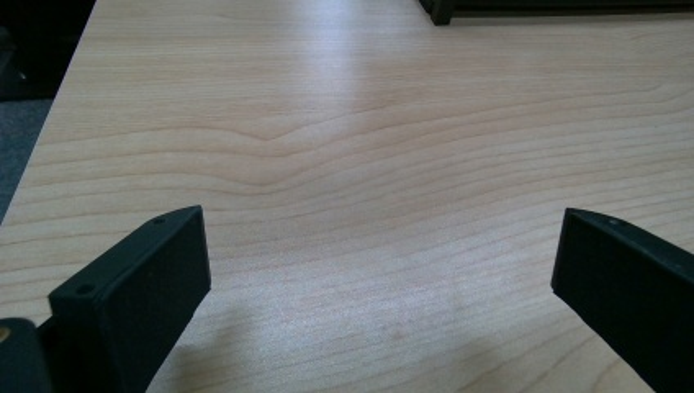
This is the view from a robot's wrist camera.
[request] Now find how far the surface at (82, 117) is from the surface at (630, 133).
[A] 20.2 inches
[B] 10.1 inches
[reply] B
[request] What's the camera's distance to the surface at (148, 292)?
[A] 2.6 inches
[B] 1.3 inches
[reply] A
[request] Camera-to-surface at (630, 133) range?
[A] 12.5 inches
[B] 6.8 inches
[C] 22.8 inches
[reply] B
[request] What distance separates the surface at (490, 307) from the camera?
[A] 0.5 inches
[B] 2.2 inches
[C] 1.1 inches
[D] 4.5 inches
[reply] D
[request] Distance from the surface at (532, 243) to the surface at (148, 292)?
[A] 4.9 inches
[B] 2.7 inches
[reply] A
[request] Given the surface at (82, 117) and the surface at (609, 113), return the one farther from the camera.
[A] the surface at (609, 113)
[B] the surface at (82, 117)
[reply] A
